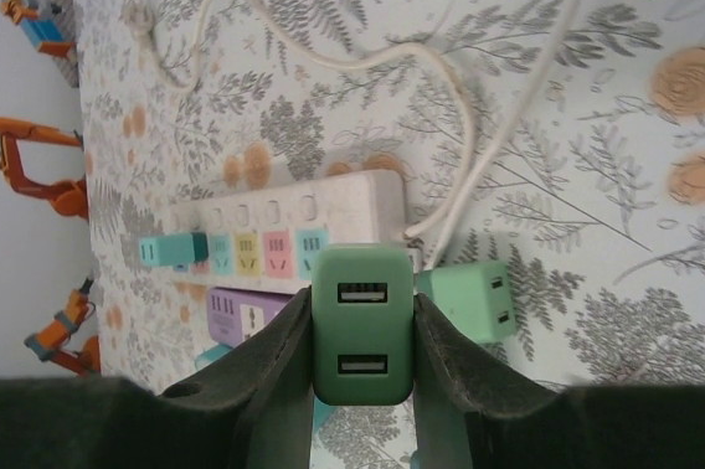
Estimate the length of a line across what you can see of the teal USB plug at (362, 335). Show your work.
Physical span: about 3.9 cm
Edge pixels: (362, 245), (362, 403)
Span in pixels = 403 - 245 = 158 px
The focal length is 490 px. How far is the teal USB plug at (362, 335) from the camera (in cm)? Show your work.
Distance from the camera = focal length * physical span / span in pixels = 490 * 3.9 / 158 = 12.1 cm
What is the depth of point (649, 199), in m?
0.209
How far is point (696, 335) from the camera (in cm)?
20.1
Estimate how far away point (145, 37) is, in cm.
53.5
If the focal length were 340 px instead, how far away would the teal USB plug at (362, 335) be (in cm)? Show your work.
Distance from the camera = focal length * physical span / span in pixels = 340 * 3.9 / 158 = 8.4 cm
